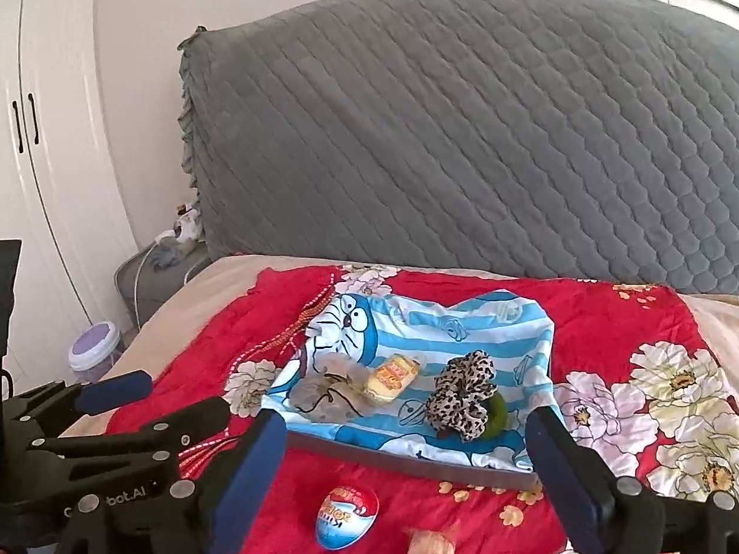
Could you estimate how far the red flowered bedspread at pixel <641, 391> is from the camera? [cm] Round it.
37 cm.
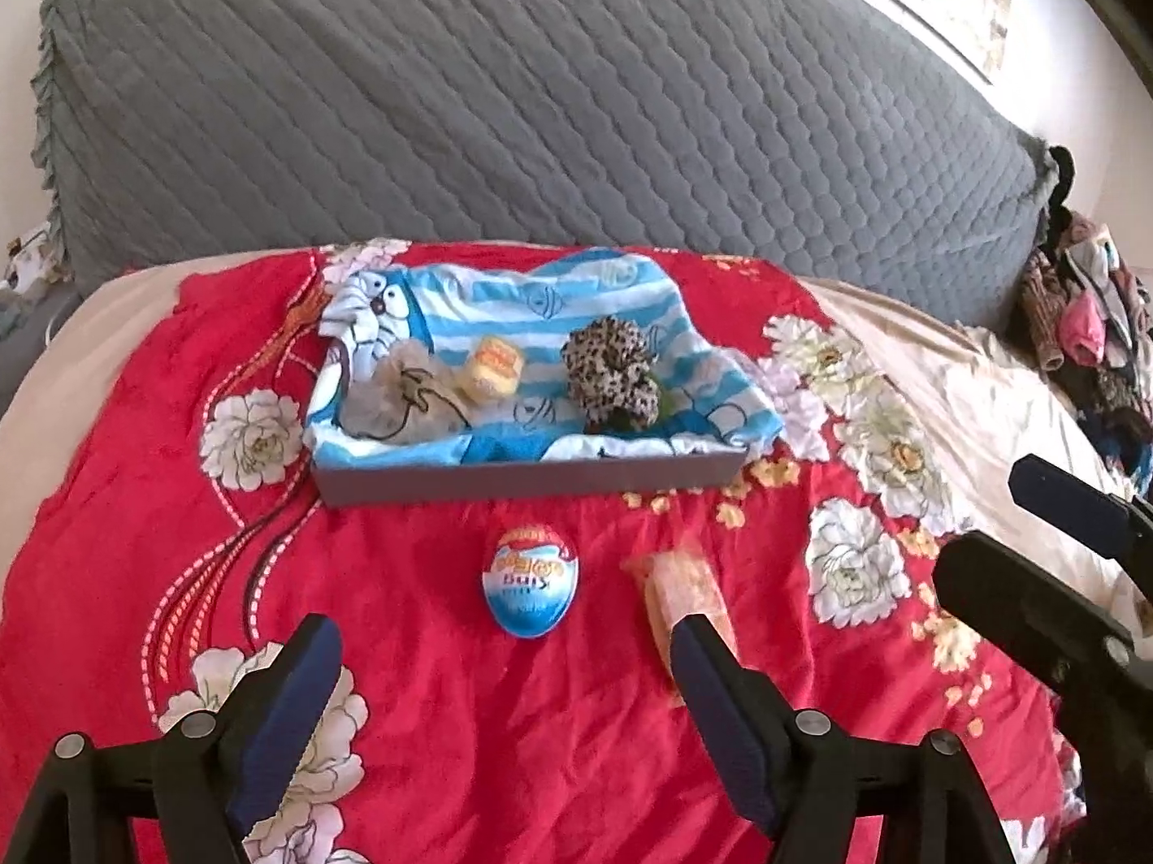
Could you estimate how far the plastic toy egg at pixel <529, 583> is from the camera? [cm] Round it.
26 cm.
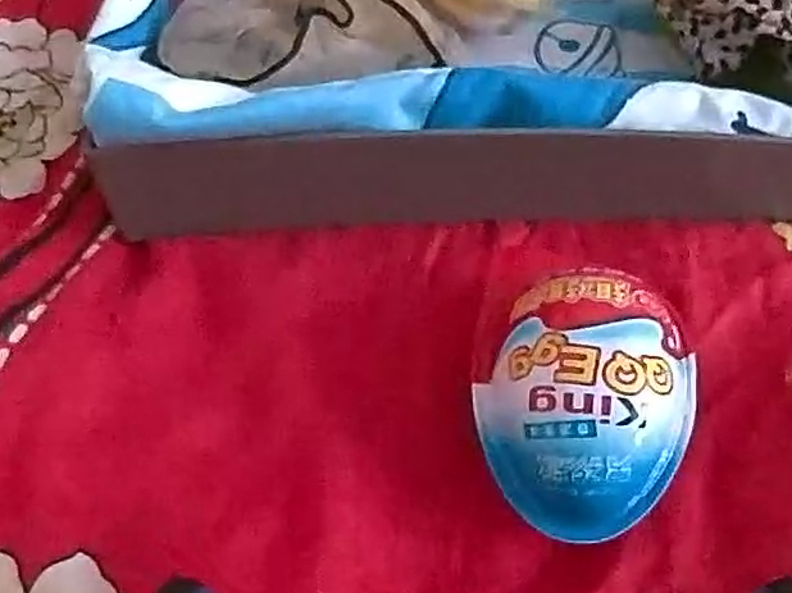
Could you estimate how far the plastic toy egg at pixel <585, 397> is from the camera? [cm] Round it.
16 cm.
